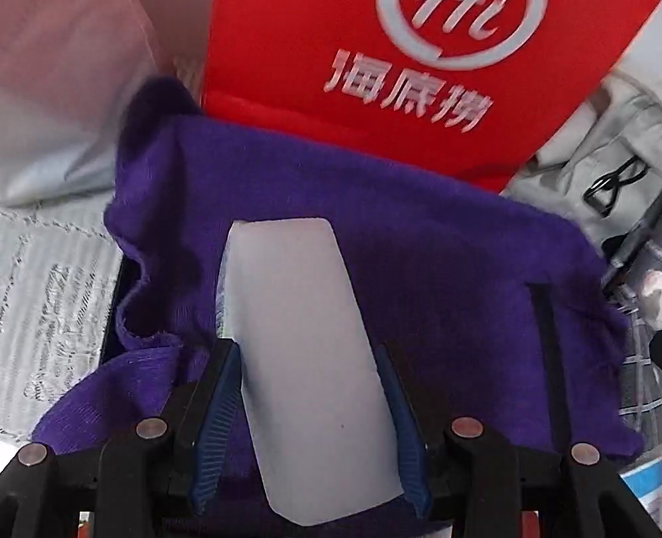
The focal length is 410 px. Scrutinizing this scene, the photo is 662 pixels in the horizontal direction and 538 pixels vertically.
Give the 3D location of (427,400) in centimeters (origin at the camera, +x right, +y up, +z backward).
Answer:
(2.2, -3.0, -8.9)

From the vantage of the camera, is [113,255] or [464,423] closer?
[464,423]

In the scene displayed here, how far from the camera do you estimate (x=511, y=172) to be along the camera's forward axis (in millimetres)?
270

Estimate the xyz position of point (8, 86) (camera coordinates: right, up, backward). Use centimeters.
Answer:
(-12.3, 6.9, -10.8)

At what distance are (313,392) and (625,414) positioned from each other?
0.311m

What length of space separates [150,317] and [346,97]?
0.504ft

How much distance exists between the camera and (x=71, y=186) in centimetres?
19.2

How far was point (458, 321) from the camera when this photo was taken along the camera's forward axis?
26.1 centimetres

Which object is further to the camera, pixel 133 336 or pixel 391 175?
pixel 391 175

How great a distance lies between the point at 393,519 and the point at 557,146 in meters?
0.280

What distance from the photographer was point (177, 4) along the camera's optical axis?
0.242 m

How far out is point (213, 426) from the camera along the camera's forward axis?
8.1 centimetres

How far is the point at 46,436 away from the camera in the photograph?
125 mm

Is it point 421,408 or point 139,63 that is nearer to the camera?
point 421,408

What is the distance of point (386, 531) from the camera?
0.544ft

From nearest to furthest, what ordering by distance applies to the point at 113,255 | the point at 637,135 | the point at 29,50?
the point at 29,50
the point at 113,255
the point at 637,135

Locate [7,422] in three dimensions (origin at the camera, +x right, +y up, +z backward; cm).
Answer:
(-16.0, -8.0, -14.6)

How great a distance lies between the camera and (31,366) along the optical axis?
163 mm

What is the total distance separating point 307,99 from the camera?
214 millimetres

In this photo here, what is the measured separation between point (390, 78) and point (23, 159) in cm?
19.6

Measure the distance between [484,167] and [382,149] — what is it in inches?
2.99

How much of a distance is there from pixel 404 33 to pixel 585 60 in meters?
0.112

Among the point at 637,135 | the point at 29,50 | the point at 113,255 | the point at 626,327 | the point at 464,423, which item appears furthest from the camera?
the point at 626,327
